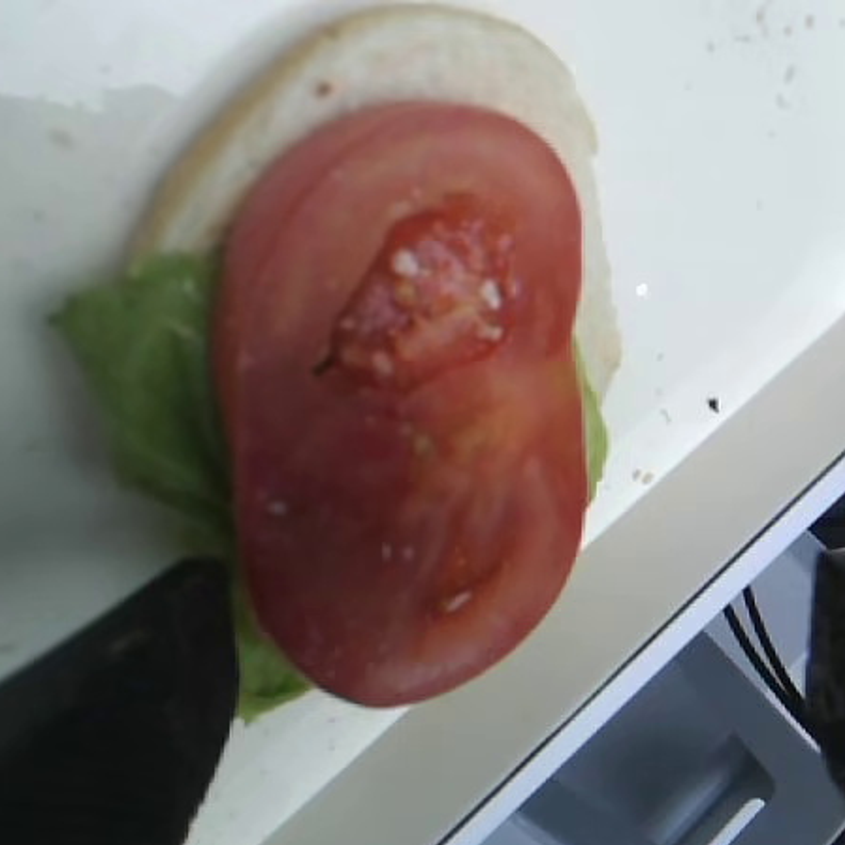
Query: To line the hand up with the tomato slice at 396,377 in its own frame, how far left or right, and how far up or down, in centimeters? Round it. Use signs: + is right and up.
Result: [-2, 3]
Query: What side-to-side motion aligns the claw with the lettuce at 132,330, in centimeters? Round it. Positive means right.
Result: -5
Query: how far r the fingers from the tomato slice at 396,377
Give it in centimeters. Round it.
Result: 4
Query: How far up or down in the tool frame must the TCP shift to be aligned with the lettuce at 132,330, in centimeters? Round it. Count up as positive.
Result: 4
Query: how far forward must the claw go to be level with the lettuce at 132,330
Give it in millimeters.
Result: 9
